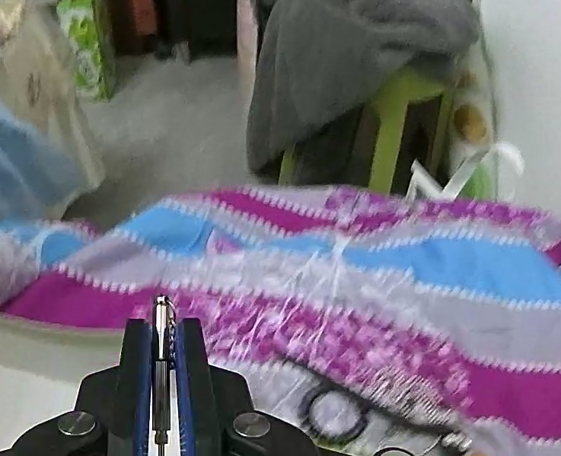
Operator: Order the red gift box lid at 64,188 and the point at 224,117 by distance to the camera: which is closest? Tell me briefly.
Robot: The camera can't see the red gift box lid from here.
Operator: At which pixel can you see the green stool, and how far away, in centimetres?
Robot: 398,115, 72.2 cm
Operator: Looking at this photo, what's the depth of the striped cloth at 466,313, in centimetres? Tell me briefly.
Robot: Around 39.1 cm.
